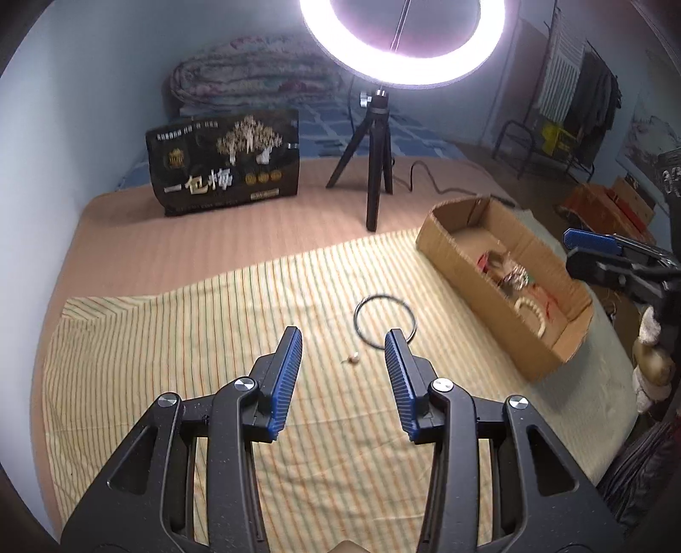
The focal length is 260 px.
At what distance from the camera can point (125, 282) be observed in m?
0.258

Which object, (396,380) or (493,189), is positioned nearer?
(396,380)

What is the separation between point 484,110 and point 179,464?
2.349 metres

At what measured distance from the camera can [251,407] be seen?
7.0 cm

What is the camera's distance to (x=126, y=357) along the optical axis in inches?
7.70

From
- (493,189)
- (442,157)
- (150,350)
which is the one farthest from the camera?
(442,157)

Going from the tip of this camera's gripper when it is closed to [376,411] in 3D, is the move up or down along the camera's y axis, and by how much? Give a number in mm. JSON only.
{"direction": "down", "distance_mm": 95}

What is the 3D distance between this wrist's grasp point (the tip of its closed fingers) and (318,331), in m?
0.134

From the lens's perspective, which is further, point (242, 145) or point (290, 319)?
point (242, 145)

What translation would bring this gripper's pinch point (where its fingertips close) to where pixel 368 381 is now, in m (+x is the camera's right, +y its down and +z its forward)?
(0.026, 0.072, 0.098)

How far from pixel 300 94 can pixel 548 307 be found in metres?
1.073

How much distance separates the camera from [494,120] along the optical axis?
5.447ft

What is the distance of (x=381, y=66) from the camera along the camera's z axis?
250 mm

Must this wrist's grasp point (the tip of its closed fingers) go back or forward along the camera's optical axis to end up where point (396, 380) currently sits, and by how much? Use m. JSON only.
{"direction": "back", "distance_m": 0.038}

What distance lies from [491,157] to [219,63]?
6.321 feet

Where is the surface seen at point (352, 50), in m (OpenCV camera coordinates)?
(0.013, -0.260, 0.233)

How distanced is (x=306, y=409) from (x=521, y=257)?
1.255 ft

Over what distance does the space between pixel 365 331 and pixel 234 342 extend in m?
0.134

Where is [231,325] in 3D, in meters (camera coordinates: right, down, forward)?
(-0.113, 0.059, 0.250)

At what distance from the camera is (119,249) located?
291mm

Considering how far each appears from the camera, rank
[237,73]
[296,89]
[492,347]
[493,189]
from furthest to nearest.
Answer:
[296,89] > [237,73] > [493,189] > [492,347]

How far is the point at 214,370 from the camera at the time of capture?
215 mm

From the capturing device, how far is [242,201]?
0.385 metres

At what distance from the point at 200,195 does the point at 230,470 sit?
1.287 feet

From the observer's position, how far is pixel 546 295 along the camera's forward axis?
317 millimetres

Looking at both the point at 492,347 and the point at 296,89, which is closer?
the point at 492,347

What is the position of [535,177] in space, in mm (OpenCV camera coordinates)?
(1595, -743, 1624)
